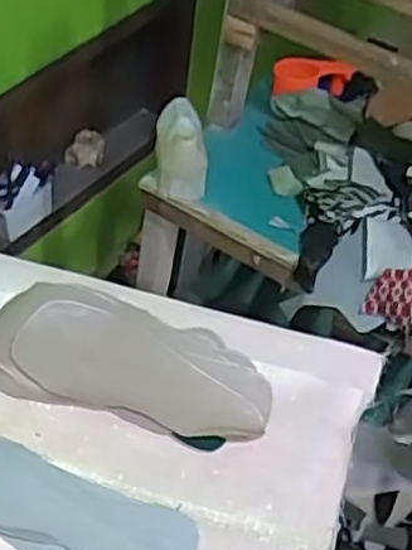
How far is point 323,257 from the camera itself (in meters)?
1.067

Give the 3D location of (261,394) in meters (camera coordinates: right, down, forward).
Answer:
(0.056, 0.121, 0.796)

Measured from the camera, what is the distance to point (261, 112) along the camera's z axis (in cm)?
128.2

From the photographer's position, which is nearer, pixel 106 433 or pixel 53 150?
pixel 106 433

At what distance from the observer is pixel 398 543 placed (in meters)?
1.471

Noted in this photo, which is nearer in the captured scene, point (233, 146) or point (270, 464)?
point (270, 464)

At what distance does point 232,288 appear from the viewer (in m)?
1.508

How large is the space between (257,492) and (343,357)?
0.191 metres

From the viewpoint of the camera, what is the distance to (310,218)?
114.2 cm

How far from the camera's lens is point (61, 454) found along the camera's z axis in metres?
0.741

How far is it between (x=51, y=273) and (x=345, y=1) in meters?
0.598

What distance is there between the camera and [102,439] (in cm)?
75.9

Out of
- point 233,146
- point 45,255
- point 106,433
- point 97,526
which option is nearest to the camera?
point 97,526

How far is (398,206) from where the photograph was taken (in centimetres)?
113.2

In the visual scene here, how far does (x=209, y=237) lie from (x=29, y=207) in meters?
0.488

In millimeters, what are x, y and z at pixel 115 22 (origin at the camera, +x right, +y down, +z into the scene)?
(-173, -468, 1514)

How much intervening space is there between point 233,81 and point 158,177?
191 millimetres

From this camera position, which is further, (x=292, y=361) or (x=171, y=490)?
(x=292, y=361)

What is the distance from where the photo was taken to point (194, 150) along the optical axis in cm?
112.8

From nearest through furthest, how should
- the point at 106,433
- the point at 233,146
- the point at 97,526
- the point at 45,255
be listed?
the point at 97,526 < the point at 106,433 < the point at 233,146 < the point at 45,255

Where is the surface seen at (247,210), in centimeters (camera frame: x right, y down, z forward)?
(5.8, -9.1, 115.7)

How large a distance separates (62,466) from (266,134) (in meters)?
0.696

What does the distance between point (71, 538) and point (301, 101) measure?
2.668 feet
